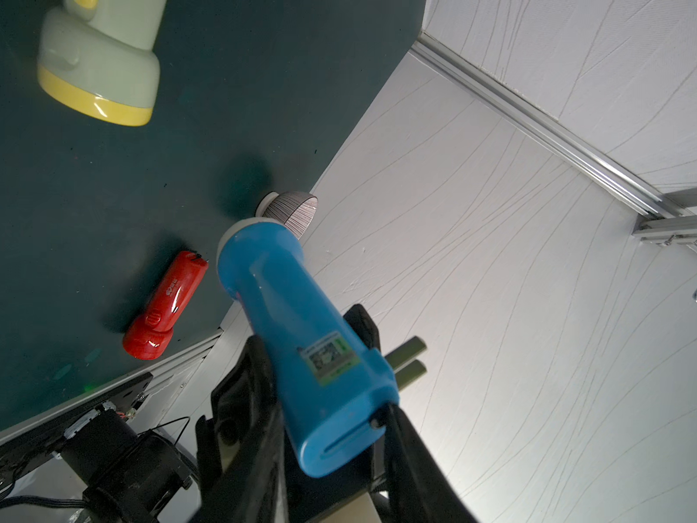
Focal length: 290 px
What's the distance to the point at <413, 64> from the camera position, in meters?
Approximately 0.624 m.

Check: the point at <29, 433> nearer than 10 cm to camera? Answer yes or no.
No.

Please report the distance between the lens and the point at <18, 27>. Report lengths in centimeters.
Approximately 11.8 cm.

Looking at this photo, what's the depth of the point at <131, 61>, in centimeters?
Approximately 13.0 cm.

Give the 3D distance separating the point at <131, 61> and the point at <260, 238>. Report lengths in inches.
Approximately 3.8 in.

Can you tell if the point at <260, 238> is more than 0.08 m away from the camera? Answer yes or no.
Yes.

